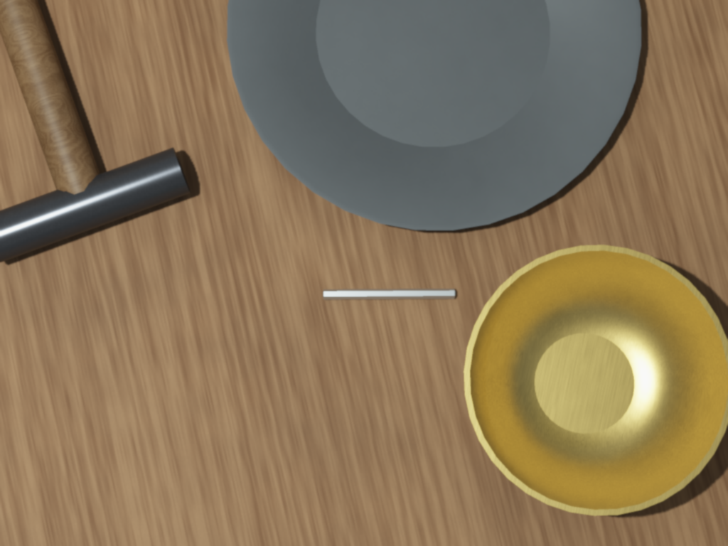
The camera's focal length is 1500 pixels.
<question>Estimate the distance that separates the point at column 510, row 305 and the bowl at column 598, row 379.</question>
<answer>6.7 centimeters</answer>
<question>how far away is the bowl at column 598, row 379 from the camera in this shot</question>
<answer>81.6 centimeters</answer>
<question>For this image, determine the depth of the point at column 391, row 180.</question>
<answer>82.0 centimeters</answer>
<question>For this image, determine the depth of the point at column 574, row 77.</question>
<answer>83.0 centimeters</answer>
